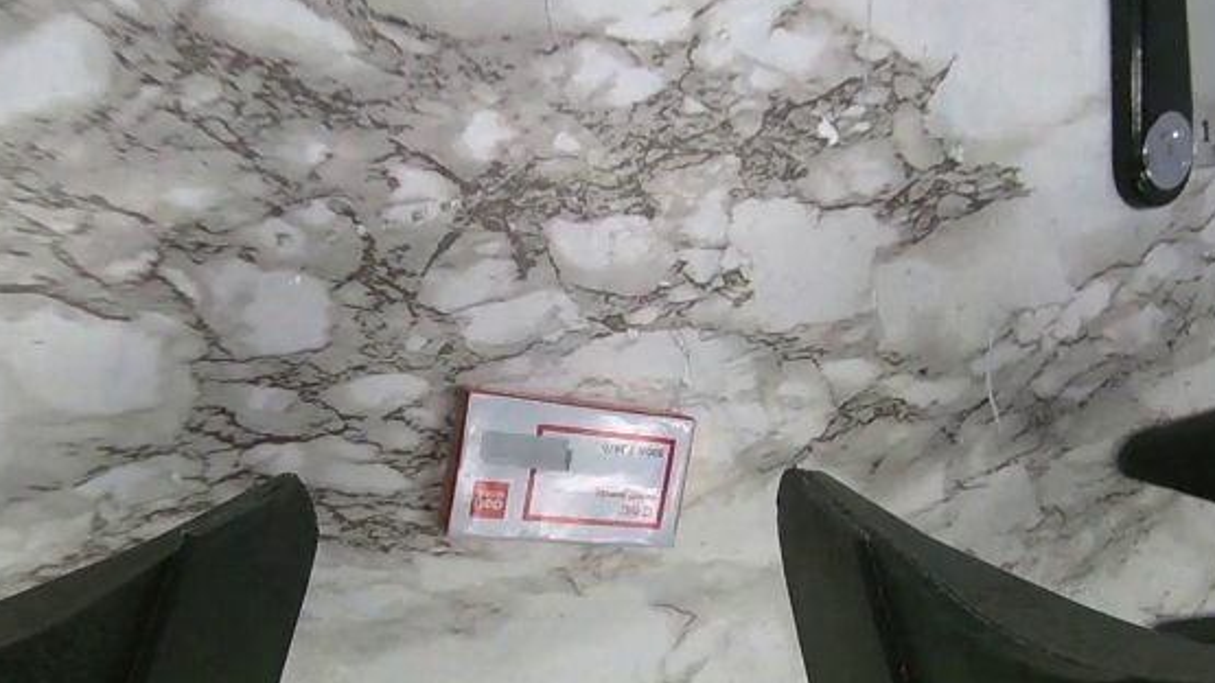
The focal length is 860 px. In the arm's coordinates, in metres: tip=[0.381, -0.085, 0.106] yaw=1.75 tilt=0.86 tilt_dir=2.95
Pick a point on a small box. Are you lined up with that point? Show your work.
Small box: at (546, 469)
Spot straight below the gripper: (428, 425)
Gap right in the image ≈ 0.029 m
Gap up in the image ≈ -0.012 m
Image right, in the arm's axes = (cos(yaw), sin(yaw)) = (cos(1.75), sin(1.75)) = (-0.178, 0.984)
Image up, in the arm's axes = (-sin(yaw), cos(yaw)) = (-0.984, -0.178)
Move = gap right · image right + gap up · image up = 0.029 · (-0.178, 0.984) + (-0.012) · (-0.984, -0.178) = (0.007, 0.031) m
New position = tip + move = (0.381, -0.085) + (0.007, 0.031) = (0.388, -0.054) m
Distance to move = √(0.007² + 0.031²) = 0.032 m
Lined up (within 0.02 m)? 0.032 ≥ 0.02, so no
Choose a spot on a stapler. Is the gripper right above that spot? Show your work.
Stapler: at (1187, 86)
Spot straight below the gripper: (428, 425)
Gap right in the image ≈ 0.286 m
Gap up in the image ≈ 0.112 m
Image right, in the arm's axes = (cos(yaw), sin(yaw)) = (cos(1.75), sin(1.75)) = (-0.178, 0.984)
Image up, in the arm's axes = (-sin(yaw), cos(yaw)) = (-0.984, -0.178)
Move = gap right · image right + gap up · image up = 0.286 · (-0.178, 0.984) + 0.112 · (-0.984, -0.178) = (-0.161, 0.261) m
New position = tip + move = (0.381, -0.085) + (-0.161, 0.261) = (0.220, 0.176) m
Distance to move = √((-0.161)² + 0.261²) = 0.307 m
Lined up (within 0.02 m)? 0.307 ≥ 0.02, so no
